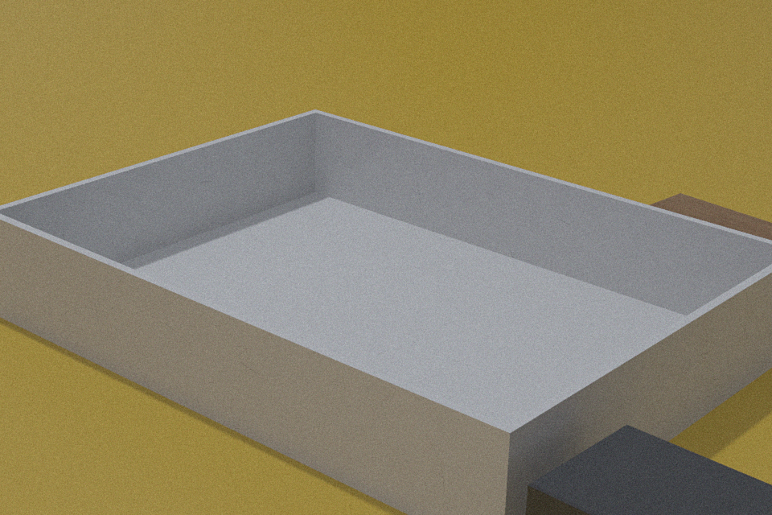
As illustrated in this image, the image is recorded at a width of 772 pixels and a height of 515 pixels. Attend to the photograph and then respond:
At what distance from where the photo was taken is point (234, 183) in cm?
74.3

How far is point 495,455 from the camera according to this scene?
1.557 ft

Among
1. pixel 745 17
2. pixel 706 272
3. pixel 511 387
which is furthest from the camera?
pixel 745 17

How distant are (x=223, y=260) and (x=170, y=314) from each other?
0.459 ft

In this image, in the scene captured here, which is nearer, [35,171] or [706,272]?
[706,272]

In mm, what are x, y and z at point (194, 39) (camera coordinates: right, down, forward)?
(-142, -162, 1096)

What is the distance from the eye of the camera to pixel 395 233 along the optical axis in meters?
0.741

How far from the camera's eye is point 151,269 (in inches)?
27.23

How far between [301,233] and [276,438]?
0.682 ft

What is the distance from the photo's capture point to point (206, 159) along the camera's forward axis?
723 mm

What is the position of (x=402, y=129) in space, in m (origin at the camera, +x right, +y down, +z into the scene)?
(0.010, -0.079, 0.908)

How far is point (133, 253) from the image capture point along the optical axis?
703 mm

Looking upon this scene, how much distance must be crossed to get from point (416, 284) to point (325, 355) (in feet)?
0.569

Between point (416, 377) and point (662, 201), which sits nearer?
point (416, 377)

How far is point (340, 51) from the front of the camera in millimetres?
1073

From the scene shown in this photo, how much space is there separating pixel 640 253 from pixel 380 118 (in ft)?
0.980

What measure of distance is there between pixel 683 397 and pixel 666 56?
56.6 centimetres

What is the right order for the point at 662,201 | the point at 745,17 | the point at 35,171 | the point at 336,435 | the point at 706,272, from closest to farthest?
the point at 336,435 < the point at 706,272 < the point at 662,201 < the point at 35,171 < the point at 745,17

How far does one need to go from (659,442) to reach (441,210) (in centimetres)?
27.5

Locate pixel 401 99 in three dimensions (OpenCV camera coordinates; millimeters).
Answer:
(10, -103, 967)

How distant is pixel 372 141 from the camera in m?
0.755

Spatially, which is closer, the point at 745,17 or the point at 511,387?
the point at 511,387

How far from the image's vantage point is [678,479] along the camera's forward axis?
46.1 cm
